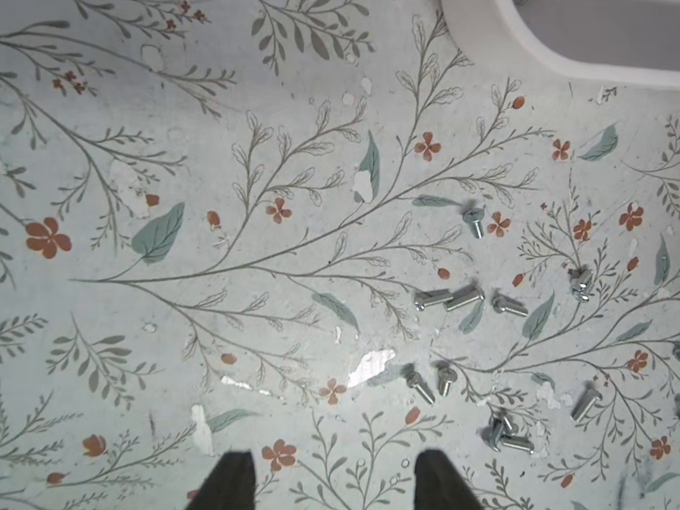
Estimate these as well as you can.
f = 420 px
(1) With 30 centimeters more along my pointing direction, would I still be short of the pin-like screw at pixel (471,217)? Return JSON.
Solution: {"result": false}
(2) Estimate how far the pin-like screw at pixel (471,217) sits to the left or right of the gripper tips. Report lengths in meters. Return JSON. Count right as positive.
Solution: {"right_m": 0.069}
